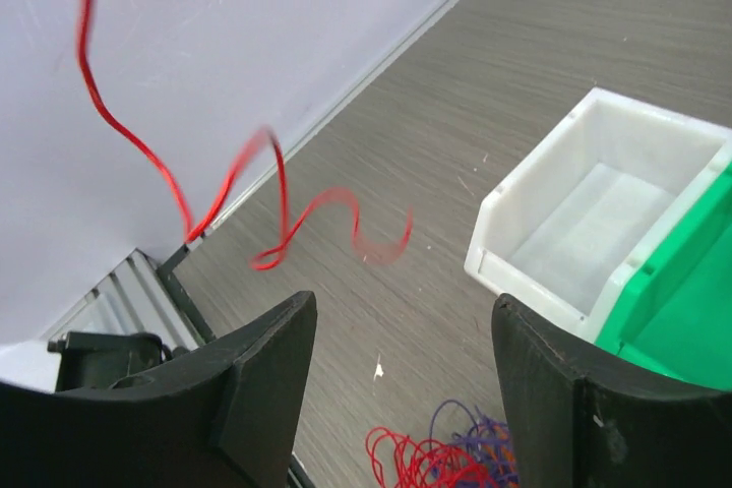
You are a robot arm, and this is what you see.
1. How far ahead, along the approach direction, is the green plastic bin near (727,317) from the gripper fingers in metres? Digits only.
0.077
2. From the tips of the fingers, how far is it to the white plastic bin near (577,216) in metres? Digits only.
0.290
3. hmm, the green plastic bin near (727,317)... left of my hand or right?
right
